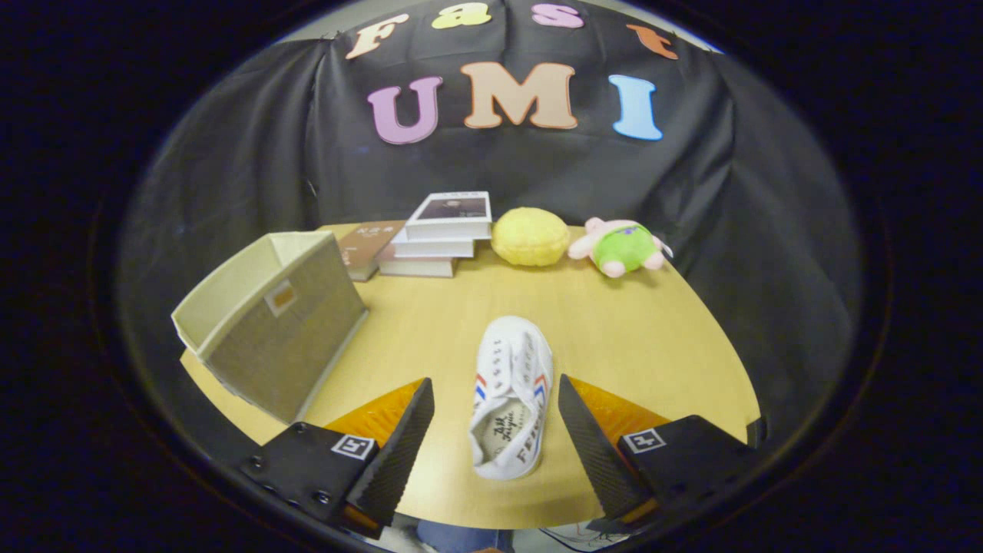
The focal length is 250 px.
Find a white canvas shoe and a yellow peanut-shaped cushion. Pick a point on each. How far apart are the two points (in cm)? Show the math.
White canvas shoe: at (513, 385), depth ≈ 23.0 cm
Yellow peanut-shaped cushion: at (531, 233), depth ≈ 48.2 cm
Gap in the image plane ≈ 23.6 cm
Depth gap = 48.2 - 23.0 = 25.2 cm
Total distance = √(gap in the image plane² + depth gap²) = √(23.6² + 25.2²) = 34.5 cm
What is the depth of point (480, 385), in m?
0.25
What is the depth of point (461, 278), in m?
0.50
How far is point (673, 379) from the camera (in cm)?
27.2
